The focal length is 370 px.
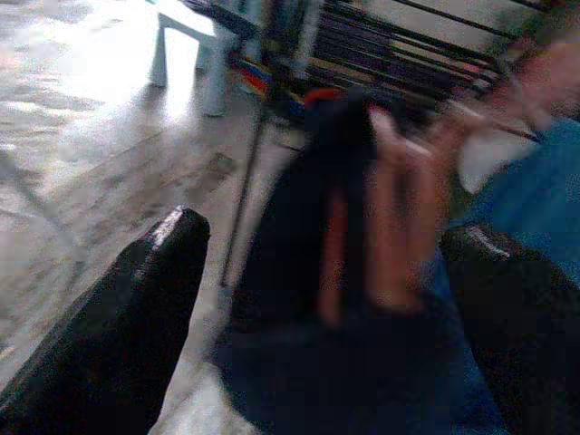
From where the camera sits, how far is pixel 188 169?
3.737 feet

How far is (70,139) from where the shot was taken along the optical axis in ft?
3.596

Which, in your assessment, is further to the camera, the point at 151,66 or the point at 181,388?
the point at 151,66

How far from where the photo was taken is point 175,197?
1.057 m

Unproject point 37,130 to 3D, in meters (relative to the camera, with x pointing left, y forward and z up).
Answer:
(0.754, 1.085, 0.241)

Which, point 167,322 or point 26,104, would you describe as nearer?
point 167,322

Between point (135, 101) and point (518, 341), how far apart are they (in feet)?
4.676

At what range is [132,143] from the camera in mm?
1156

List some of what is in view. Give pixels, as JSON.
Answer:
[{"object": "dark garment", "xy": [317, 300]}]

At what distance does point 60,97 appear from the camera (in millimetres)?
1201

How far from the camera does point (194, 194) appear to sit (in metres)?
1.083

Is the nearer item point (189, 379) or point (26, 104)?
point (189, 379)

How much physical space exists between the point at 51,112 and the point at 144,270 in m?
1.339

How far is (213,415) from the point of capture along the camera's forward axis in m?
0.735

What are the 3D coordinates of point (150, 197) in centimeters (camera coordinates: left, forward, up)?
(39.8, 103.6, 4.3)

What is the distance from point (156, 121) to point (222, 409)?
3.036ft

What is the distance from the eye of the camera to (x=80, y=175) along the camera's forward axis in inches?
40.24
